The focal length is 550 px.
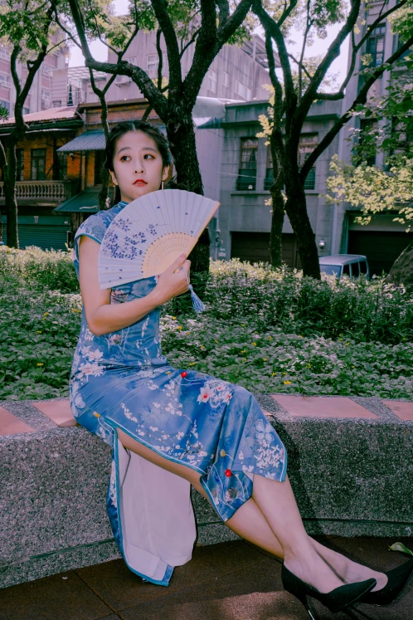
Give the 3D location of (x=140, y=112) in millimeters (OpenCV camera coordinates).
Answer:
(-2552, -7636, 21484)

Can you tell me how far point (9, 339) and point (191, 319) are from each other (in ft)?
6.28

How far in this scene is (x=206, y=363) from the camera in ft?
12.8

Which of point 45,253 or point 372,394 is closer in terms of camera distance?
point 372,394

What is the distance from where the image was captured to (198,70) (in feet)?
24.2

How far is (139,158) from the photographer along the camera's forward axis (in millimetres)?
2119

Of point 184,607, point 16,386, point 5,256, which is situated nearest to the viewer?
point 184,607

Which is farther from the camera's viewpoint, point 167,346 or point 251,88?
point 251,88

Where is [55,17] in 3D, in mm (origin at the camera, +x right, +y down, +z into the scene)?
(-3522, -6848, 12997)

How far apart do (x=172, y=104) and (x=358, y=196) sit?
22.8 ft

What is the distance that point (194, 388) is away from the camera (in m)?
1.88

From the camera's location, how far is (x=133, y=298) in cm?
203

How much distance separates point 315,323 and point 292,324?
0.40 m

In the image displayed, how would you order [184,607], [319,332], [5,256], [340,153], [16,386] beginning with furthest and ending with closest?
[340,153] → [5,256] → [319,332] → [16,386] → [184,607]

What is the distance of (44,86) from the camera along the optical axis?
114 feet

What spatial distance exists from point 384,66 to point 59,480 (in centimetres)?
793

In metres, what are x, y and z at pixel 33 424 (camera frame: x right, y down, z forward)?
(-0.66, 0.43, 2.10)

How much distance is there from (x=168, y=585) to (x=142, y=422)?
65cm

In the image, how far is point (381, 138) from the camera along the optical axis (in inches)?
398

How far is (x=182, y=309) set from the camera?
642 centimetres

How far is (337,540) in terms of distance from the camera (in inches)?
94.2

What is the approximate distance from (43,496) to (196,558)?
692 mm

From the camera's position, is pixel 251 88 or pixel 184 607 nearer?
pixel 184 607
